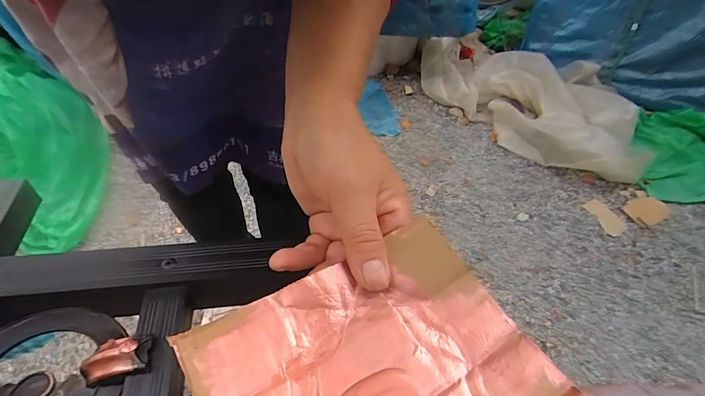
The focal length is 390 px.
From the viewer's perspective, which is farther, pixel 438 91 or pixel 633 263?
pixel 438 91

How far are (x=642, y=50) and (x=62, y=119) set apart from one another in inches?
70.22

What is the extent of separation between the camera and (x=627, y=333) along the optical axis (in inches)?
37.44

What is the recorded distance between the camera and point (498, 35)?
155.8cm

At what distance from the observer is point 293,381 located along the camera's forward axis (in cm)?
19.5

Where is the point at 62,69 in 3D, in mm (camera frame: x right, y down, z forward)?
(-307, -137, 411)

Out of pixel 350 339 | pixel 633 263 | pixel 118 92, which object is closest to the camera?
pixel 350 339

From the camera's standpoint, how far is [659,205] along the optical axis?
1246mm

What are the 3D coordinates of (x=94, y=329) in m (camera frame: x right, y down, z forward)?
(-0.161, 0.082, 0.242)

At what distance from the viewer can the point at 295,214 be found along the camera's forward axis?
54.3 cm

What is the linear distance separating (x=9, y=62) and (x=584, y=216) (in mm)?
1786

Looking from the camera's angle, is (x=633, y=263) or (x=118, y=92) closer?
(x=118, y=92)

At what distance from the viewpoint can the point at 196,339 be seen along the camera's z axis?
7.83 inches

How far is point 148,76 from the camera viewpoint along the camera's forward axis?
0.384m

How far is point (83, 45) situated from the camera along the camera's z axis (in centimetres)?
35.5

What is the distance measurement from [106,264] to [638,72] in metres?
1.592

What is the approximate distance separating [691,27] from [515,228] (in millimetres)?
793

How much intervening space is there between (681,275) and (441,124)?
0.816 meters

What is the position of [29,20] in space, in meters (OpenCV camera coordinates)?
(-0.307, -0.168, 0.368)

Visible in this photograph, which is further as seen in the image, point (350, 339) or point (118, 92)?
point (118, 92)

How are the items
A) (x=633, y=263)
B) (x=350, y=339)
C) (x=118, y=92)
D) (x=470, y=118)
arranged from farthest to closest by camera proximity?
(x=470, y=118), (x=633, y=263), (x=118, y=92), (x=350, y=339)

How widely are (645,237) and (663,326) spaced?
0.955 feet

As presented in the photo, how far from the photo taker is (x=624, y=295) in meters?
1.039
